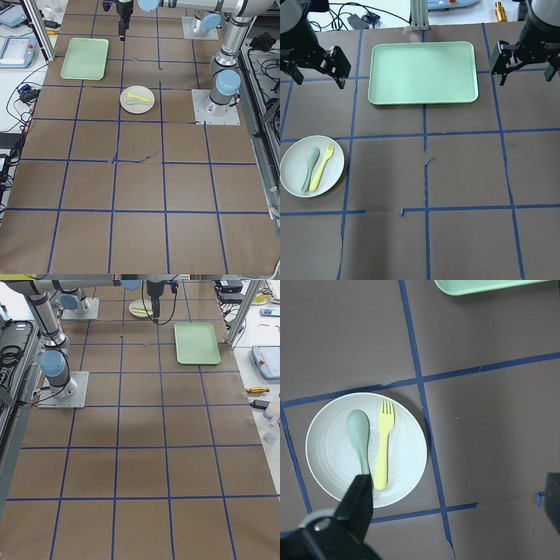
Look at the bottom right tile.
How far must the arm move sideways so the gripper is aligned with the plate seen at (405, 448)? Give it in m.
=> 0.074 m left
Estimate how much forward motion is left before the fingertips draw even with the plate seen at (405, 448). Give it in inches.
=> About 12.7 in
